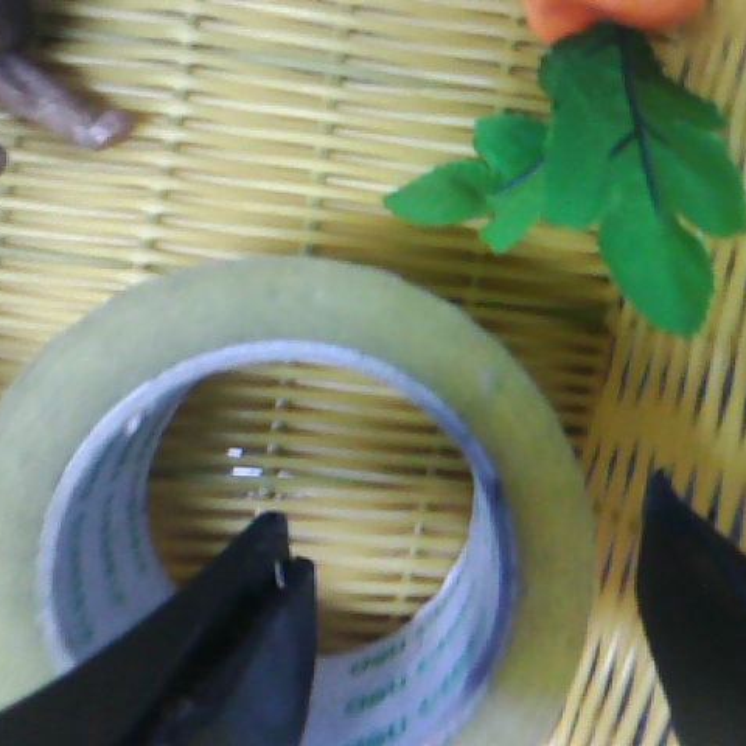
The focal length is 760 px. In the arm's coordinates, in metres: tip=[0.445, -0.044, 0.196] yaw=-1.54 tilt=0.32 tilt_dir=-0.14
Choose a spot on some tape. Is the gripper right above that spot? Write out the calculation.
Tape: at (62, 568)
Going straight down, the gripper lands at: (456, 472)
Error right in the image ≈ -0.071 m
Error up in the image ≈ -0.005 m
Image right, in the arm's axes = (cos(yaw), sin(yaw)) = (cos(-1.54), sin(-1.54)) = (0.031, -1.000)
Image up, in the arm's axes = (-sin(yaw), cos(yaw)) = (1.000, 0.031)
Move = error right × image right + error up × image up = -0.071 × (0.031, -1.000) + (-0.005) × (1.000, 0.031) = (-0.007, 0.071) m
Target = tip + move = (0.445, -0.044) + (-0.007, 0.071) = (0.438, 0.027) m
Distance to move = √((-0.007)² + 0.071²) = 0.071 m
Lined up (within 0.02 m)? 0.071 ≥ 0.02, so no
